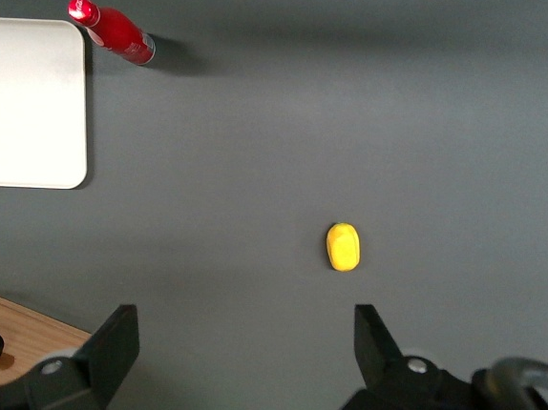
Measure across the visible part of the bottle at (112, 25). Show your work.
Physical size ≈ 4.9 cm
Opposite edges: (102, 46), (120, 12)
Size in pixels = √((120 - 102)² + (46 - 12)²) = 38 px
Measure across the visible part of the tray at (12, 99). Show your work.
Physical size ≈ 26.7 cm
Opposite edges: (21, 19), (21, 186)
Size in pixels = 186 - 19 = 167 px
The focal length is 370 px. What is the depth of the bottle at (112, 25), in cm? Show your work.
Distance from the camera = focal length · physical size / size in pixels = 370 · 4.9 / 38 = 47.7 cm
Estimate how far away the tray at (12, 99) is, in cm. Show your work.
Distance from the camera = focal length · physical size / size in pixels = 370 · 26.7 / 167 = 59.2 cm
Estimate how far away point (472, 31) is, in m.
0.580
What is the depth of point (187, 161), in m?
0.604
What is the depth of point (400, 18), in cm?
57.7
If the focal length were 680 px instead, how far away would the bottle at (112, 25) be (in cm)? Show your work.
Distance from the camera = focal length · physical size / size in pixels = 680 · 4.9 / 38 = 87.7 cm
